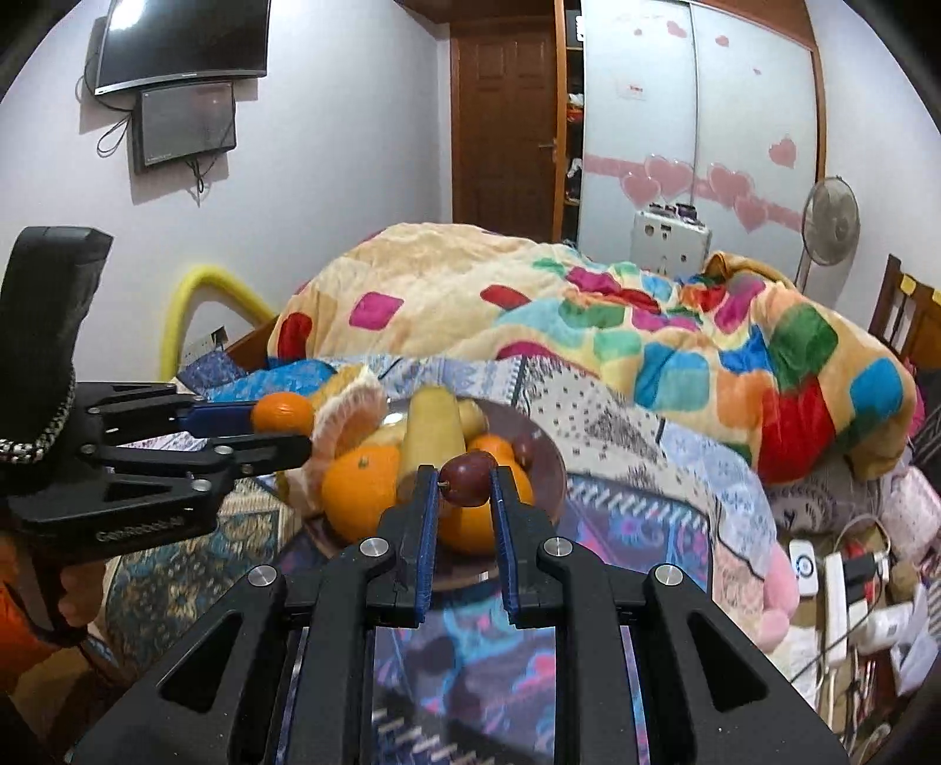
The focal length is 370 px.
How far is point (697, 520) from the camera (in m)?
0.221
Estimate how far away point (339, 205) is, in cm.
163.3
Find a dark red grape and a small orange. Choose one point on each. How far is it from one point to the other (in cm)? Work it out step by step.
Dark red grape: at (462, 479), depth ≈ 11.9 cm
Small orange: at (279, 412), depth ≈ 16.0 cm
Gap in the image plane ≈ 9.0 cm
Depth gap = 16.0 - 11.9 = 4.1 cm
Total distance = sqrt(gap in the image plane^2 + depth gap^2) = sqrt(9.0^2 + 4.1^2) = 9.9 cm
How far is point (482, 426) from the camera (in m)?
0.287
